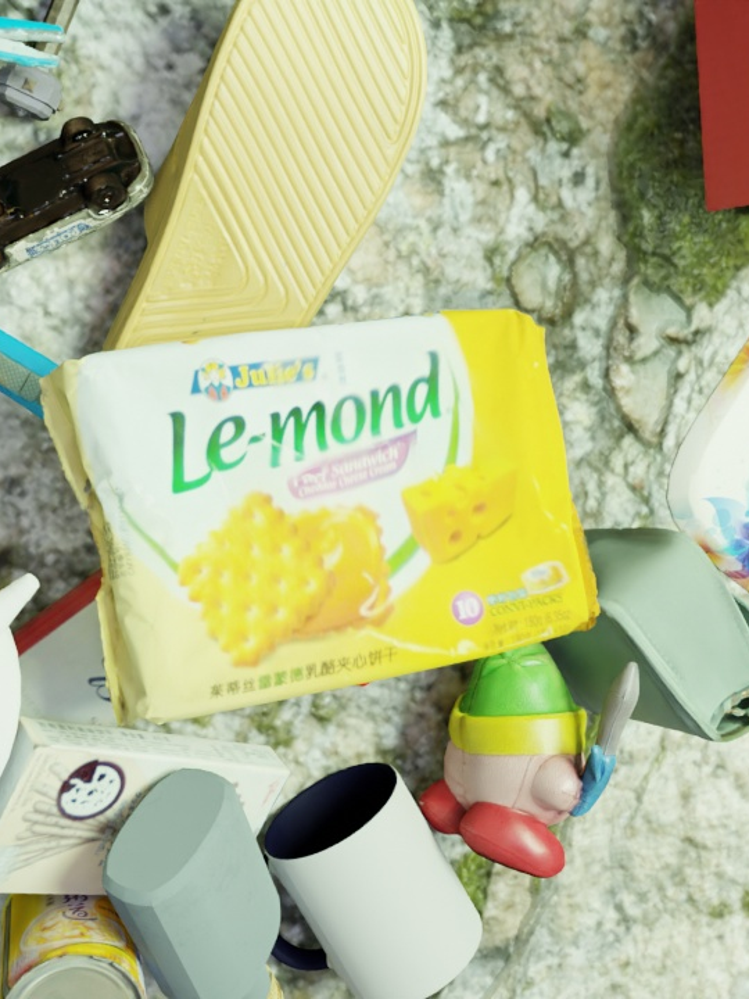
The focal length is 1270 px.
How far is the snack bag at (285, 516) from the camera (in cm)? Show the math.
Opposite edges: (94, 541), (564, 442)
True span ~ 21.8 cm
Apparent span = sqrt((564 - 94)**2 + (541 - 442)**2) = 480 px
Depth = focal length * true span / apparent span = 1270 * 21.8 / 480 = 57.7 cm
